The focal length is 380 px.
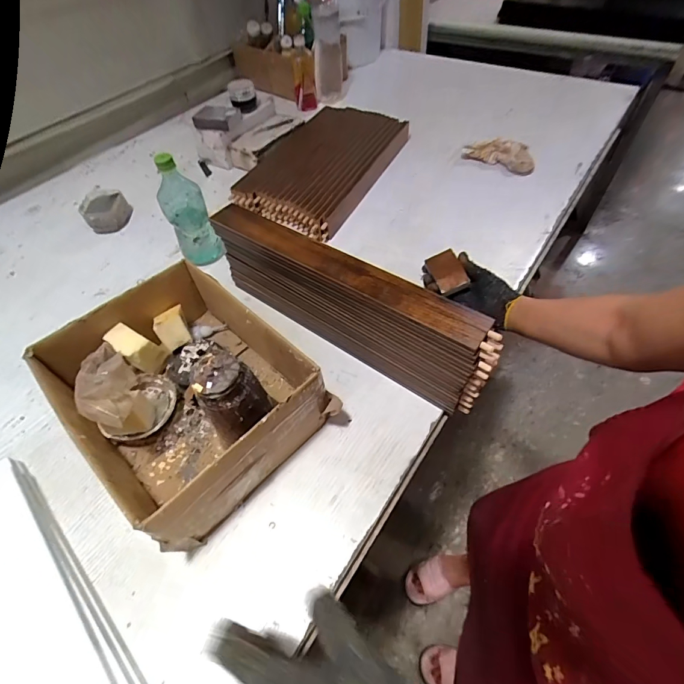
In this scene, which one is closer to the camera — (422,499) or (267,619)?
(267,619)

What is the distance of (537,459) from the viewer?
53.84 inches

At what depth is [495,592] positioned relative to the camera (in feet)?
1.65

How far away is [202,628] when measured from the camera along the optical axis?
0.41 m

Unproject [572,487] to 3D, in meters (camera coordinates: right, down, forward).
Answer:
(0.173, 0.109, 0.287)

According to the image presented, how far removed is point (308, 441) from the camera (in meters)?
0.54

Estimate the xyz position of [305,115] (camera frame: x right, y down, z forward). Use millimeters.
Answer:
(-120, -749, 1262)

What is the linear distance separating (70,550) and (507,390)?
4.762 feet

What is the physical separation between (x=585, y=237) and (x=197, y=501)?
248.1cm

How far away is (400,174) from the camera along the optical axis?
3.134 ft

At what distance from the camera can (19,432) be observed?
57.1 centimetres

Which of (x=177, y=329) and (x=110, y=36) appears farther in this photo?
(x=110, y=36)

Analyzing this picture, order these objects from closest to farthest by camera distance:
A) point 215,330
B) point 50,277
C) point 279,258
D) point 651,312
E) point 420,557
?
point 651,312 → point 279,258 → point 215,330 → point 50,277 → point 420,557

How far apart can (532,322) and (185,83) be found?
1499 millimetres

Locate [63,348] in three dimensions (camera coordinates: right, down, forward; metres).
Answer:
(-0.382, 0.009, 0.525)

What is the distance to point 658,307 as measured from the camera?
0.35 m

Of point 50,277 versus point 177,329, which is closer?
point 177,329

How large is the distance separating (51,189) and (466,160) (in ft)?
3.51

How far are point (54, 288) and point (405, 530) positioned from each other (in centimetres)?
114.6

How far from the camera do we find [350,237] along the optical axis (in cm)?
84.8

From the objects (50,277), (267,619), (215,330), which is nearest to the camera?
(267,619)

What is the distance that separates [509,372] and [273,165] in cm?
120.5

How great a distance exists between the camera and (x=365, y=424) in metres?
0.55
